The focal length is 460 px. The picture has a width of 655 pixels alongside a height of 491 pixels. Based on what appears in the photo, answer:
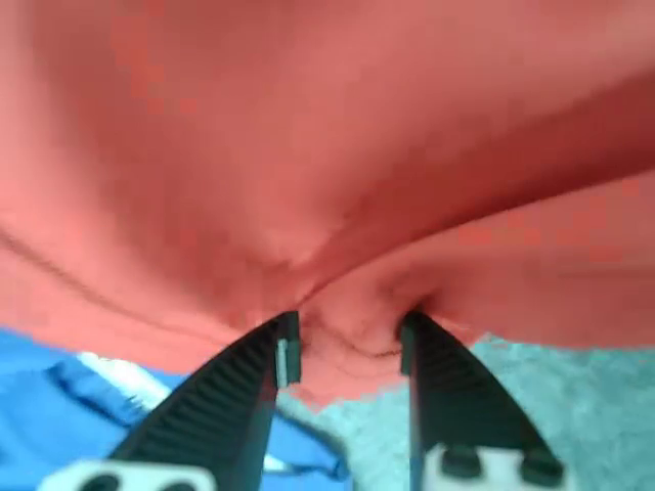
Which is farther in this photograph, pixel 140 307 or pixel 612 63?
pixel 140 307

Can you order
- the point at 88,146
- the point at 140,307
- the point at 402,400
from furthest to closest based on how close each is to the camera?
the point at 402,400 > the point at 140,307 > the point at 88,146

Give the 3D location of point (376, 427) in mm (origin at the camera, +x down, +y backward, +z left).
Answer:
(65, -167, -18)

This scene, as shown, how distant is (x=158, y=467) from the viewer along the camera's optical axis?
7.7 centimetres

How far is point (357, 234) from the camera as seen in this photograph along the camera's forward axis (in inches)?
4.94

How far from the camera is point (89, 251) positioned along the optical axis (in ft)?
0.42

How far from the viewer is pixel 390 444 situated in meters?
0.17

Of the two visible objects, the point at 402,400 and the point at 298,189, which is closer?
the point at 298,189

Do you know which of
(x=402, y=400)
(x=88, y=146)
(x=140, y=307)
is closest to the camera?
(x=88, y=146)

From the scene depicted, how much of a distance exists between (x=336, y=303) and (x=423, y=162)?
4.5cm

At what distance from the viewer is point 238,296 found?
133 millimetres

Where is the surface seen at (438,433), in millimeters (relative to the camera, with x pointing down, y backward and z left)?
(34, -83, -20)

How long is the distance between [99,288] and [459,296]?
0.10 meters

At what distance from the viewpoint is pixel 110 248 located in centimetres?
12.8

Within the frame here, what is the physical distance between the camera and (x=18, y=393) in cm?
14.3

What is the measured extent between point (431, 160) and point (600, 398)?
114 millimetres

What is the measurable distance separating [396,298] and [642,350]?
9.4 centimetres

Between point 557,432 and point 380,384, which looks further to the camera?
point 557,432

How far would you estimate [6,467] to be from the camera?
0.478 feet

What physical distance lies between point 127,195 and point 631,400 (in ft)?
0.59

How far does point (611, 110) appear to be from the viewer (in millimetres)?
116

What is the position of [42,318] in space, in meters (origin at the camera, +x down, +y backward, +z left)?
(0.021, -0.134, 0.082)

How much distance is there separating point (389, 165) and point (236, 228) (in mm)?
44
